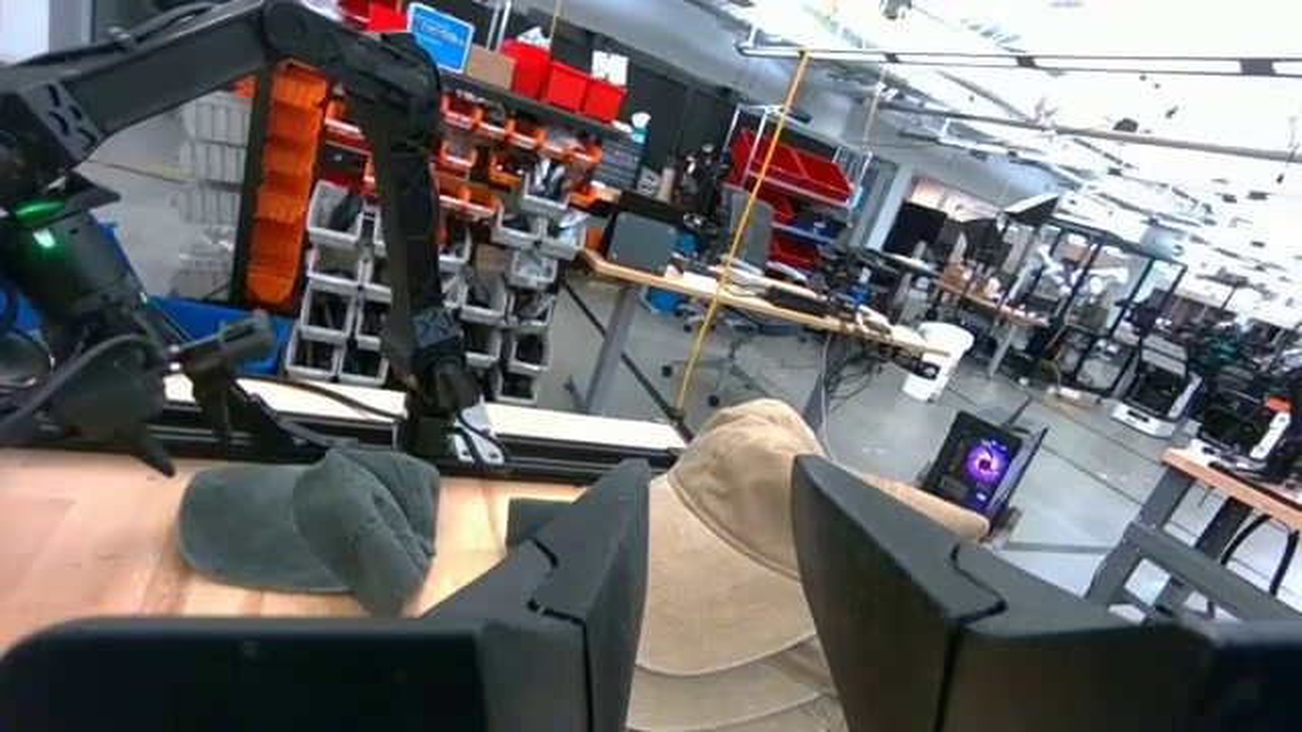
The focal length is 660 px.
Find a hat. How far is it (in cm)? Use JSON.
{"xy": [318, 527], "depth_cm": 51.3}
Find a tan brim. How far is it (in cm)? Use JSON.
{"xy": [725, 617], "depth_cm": 30.9}
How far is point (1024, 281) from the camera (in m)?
5.137
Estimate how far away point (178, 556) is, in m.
0.492
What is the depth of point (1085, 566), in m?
3.047
